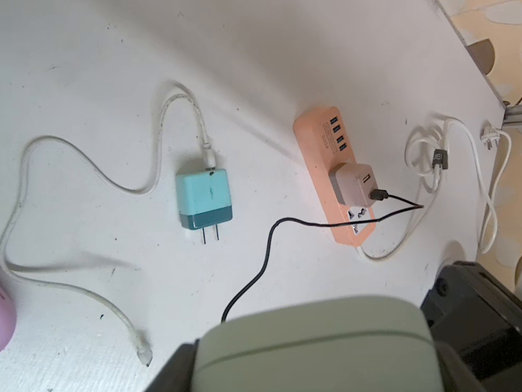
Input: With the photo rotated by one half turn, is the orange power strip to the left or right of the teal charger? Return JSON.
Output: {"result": "left"}
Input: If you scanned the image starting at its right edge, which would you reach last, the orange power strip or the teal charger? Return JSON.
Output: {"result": "the teal charger"}
